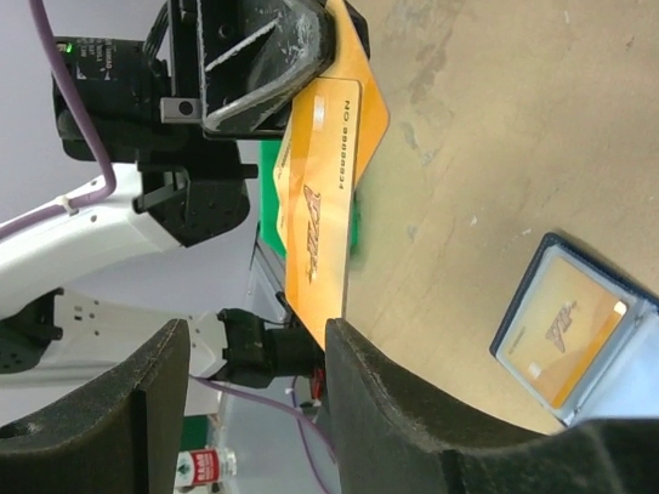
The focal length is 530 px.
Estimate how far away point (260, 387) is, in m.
0.64
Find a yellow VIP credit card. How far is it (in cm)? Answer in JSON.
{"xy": [325, 104], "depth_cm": 15.8}
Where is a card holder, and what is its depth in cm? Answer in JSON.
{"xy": [597, 345], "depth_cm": 30.5}
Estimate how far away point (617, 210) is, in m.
0.30
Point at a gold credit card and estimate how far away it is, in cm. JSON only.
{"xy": [568, 317], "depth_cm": 32.3}
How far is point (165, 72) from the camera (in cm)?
29.3
